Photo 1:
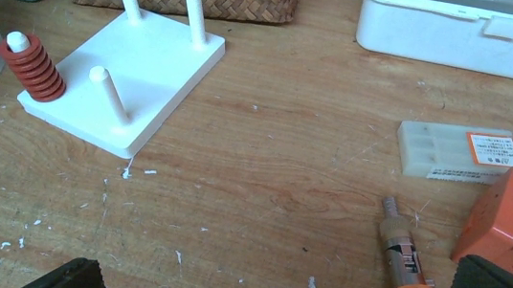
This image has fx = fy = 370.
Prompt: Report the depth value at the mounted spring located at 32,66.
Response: Roughly 28.7 centimetres from the viewpoint.

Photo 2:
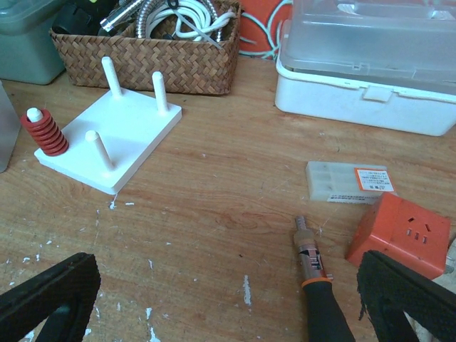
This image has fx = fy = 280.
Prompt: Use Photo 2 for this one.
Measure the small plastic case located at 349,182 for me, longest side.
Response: 9.7 centimetres.

